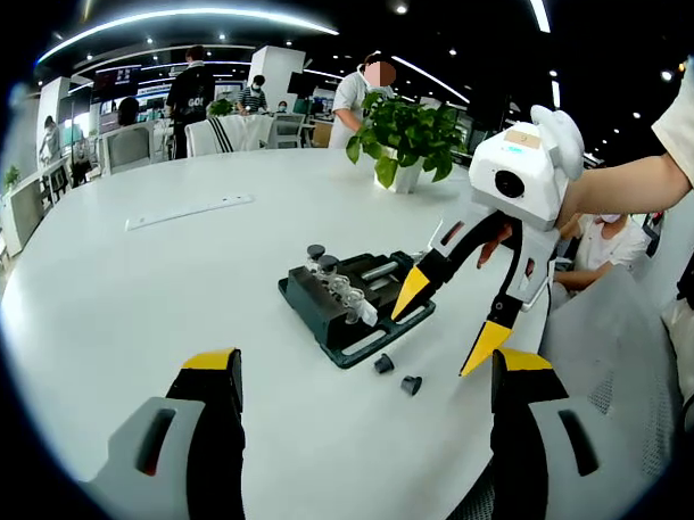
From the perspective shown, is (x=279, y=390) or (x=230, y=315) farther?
(x=230, y=315)

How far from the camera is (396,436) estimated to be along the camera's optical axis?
0.154m

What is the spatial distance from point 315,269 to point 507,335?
0.629 feet

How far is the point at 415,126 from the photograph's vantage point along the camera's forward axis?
0.563 meters

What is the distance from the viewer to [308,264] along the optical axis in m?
0.262

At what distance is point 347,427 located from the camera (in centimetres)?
15.9

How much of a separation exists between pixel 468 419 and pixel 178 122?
260.2 centimetres

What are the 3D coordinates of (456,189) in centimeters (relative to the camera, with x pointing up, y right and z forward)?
(29.9, 46.5, 91.5)

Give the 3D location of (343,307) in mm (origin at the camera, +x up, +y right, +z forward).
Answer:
(-43, -4, 215)

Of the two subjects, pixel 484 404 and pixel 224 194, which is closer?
pixel 484 404

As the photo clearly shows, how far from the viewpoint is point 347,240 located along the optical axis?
409mm

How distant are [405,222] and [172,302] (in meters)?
0.467

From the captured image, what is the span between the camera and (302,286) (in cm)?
23.5

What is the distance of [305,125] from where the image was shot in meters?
2.850

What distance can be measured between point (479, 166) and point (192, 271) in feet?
1.130

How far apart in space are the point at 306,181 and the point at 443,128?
1.384ft

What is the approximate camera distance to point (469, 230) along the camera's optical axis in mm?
180

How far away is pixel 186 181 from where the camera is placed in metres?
0.561

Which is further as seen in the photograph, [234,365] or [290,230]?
[290,230]

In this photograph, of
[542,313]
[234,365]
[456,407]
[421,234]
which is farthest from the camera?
[421,234]

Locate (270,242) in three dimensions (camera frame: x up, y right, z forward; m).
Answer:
(0.026, -0.122, 0.368)

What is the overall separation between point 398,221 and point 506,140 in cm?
40.2

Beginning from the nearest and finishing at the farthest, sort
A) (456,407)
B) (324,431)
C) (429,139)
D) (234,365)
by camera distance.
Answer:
(234,365)
(324,431)
(456,407)
(429,139)
